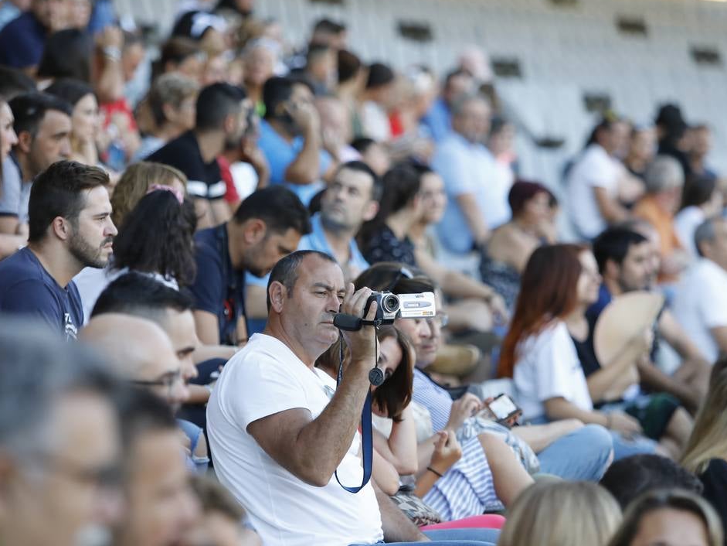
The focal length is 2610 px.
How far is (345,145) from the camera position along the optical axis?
44.9ft

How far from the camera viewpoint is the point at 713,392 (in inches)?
318

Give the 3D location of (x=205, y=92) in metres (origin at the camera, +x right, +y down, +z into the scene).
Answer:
(-0.62, -0.71, 10.24)

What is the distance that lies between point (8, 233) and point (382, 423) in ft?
6.63

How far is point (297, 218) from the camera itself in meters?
8.52

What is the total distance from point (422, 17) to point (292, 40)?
3094mm

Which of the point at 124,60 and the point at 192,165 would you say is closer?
the point at 192,165

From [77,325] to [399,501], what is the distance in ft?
3.24

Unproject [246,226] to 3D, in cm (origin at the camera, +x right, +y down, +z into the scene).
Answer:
(-38, -15, 851)

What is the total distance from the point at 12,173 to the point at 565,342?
216 centimetres

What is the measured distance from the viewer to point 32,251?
6.38 metres

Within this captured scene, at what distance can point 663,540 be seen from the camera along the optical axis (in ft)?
14.2

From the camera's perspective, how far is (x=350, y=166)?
10099 mm

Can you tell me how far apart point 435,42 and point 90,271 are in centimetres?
1487

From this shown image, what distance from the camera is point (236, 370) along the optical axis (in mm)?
5733

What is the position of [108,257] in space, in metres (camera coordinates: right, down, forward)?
(-0.65, -0.04, 6.68)

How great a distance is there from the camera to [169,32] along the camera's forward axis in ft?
56.2

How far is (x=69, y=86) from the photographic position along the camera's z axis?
9.61 m

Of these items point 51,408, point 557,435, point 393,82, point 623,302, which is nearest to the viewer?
point 51,408

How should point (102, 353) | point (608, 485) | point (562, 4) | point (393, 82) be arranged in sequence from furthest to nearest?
point (562, 4), point (393, 82), point (608, 485), point (102, 353)

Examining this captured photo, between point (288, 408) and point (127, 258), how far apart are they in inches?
71.4

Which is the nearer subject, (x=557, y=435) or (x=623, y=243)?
(x=557, y=435)

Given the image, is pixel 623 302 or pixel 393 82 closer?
pixel 623 302
